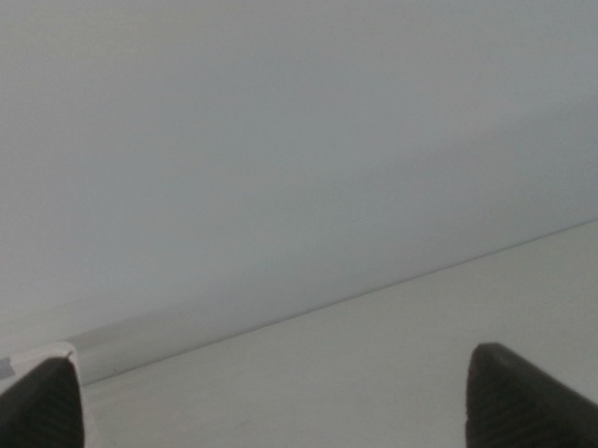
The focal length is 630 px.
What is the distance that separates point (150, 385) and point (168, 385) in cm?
2.1

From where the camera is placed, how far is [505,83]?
2.112ft

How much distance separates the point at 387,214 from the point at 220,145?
21.4 cm

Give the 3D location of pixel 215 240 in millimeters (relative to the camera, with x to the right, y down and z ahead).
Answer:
(-85, 17, 639)

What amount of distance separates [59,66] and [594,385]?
21.84 inches

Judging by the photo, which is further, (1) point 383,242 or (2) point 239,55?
(1) point 383,242

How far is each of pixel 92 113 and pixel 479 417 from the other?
471 millimetres

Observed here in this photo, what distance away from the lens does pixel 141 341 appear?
688 millimetres

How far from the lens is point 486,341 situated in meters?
0.675

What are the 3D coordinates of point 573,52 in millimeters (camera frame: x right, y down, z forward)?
(269, -169, 649)

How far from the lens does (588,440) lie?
8.3cm

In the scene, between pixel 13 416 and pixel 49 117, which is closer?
pixel 13 416

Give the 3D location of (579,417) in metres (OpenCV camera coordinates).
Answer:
(0.038, 0.027, 0.089)

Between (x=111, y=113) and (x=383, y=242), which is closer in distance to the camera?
(x=111, y=113)

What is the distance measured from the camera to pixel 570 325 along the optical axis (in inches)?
26.58

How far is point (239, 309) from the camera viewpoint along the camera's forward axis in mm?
708

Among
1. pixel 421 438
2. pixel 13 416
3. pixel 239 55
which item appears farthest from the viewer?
pixel 421 438

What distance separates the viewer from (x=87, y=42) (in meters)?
0.486

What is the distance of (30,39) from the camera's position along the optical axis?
47.1 cm

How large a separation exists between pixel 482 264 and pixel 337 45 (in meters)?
0.344

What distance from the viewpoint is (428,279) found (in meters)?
0.758

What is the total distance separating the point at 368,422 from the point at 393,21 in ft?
1.220

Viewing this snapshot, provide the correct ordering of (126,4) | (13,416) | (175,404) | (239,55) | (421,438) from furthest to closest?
(175,404) → (421,438) → (239,55) → (126,4) → (13,416)
